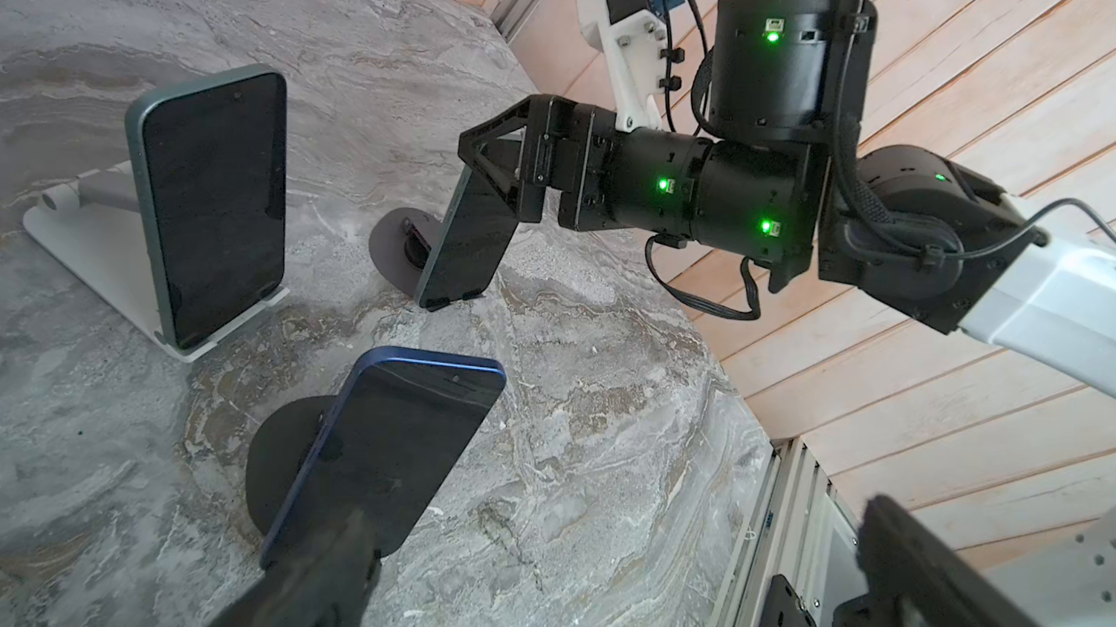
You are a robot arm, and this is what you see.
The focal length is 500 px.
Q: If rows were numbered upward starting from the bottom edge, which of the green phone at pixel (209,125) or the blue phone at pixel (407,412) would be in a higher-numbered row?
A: the green phone
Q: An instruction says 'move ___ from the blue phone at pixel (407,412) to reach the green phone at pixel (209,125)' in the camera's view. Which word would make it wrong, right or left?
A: right
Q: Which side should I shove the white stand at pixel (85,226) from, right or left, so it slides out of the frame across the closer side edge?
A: right
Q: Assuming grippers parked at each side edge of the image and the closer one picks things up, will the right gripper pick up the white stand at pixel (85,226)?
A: no
